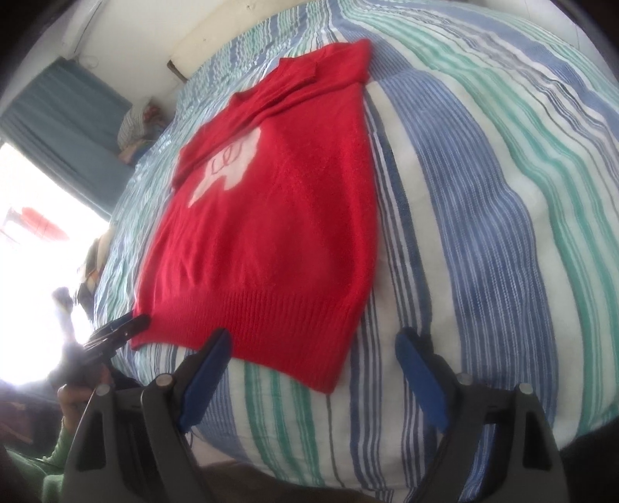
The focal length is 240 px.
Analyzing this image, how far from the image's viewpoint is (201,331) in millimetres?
167

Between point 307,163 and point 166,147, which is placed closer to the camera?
point 307,163

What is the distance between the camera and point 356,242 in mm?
130

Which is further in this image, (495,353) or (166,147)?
(166,147)

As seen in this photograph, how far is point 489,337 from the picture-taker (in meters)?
0.08

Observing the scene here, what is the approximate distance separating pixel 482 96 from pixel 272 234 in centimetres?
20.2

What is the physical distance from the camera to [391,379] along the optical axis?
0.10 m

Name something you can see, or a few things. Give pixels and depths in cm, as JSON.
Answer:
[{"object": "ribbed hem", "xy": [282, 321], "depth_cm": 13.7}]

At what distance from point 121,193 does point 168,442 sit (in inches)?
86.59

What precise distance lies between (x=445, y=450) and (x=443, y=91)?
0.22 m

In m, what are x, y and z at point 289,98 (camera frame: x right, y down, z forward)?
(-0.028, -0.209, 0.241)

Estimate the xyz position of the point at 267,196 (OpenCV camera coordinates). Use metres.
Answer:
(-0.036, -0.056, 0.183)

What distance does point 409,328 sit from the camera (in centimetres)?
10.1

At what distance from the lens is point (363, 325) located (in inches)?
4.65

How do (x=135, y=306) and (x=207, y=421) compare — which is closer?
(x=207, y=421)

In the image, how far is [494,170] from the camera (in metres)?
0.10

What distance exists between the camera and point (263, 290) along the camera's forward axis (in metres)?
0.15

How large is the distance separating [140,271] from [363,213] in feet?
1.18
